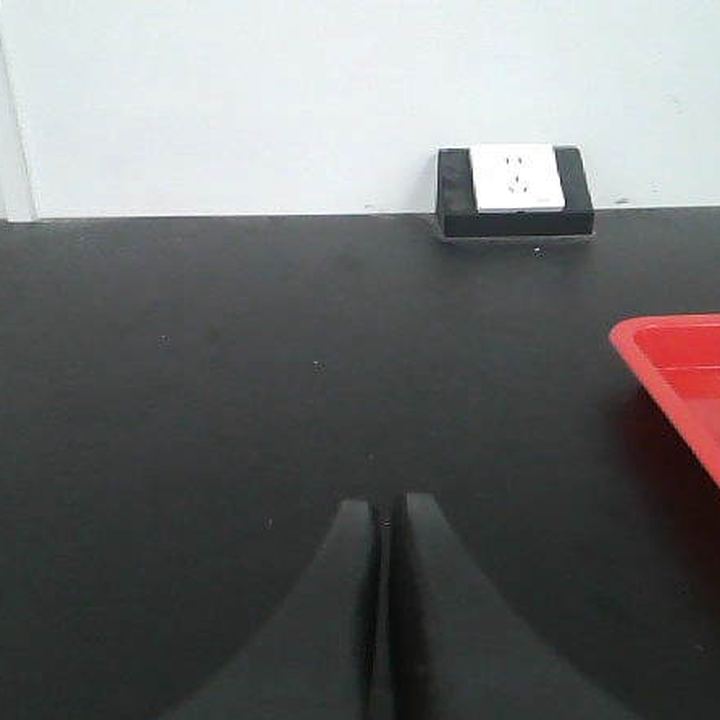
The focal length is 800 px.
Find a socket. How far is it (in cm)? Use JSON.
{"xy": [517, 178], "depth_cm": 79.1}
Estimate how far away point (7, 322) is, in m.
0.602
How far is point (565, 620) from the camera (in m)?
0.328
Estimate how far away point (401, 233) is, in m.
0.794
